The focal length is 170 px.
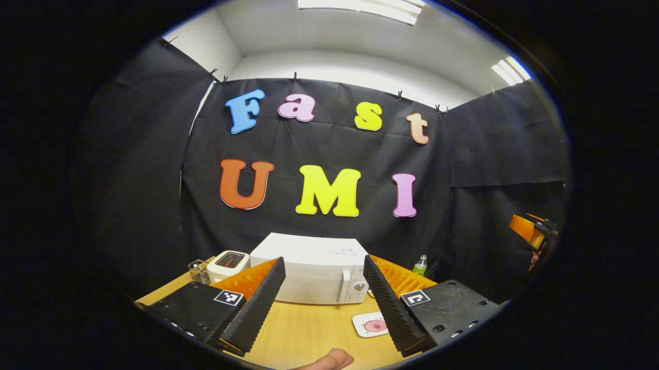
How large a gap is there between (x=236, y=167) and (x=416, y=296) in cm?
94.7

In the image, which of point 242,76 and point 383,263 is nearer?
point 383,263

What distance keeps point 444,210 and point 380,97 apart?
39.59 inches

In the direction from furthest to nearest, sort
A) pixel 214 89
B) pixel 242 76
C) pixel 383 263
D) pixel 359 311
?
pixel 242 76 > pixel 214 89 > pixel 359 311 > pixel 383 263

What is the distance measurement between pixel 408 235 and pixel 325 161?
70.5cm

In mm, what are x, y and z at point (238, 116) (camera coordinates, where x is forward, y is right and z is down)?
(830, -562, -501)

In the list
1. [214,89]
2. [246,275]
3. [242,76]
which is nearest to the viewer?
[246,275]

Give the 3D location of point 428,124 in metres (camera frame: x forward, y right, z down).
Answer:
(1.004, 0.767, -0.552)

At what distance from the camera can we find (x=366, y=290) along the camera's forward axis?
449 millimetres

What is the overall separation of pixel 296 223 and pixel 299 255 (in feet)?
1.198

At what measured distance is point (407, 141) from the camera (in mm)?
950

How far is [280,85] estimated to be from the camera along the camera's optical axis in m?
0.899

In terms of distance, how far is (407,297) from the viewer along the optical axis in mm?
62

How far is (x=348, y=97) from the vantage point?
37.17 inches

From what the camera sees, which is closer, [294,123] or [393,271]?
[393,271]

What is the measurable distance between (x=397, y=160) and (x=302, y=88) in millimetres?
826

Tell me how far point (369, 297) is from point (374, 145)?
0.918 metres

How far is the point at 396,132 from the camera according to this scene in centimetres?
95.4

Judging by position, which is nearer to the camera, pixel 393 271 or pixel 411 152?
pixel 393 271

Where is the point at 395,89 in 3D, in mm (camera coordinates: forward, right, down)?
(1030, 546, -908)

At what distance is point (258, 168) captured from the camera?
836mm

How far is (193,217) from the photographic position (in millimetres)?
711

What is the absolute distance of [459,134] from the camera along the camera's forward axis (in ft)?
2.841
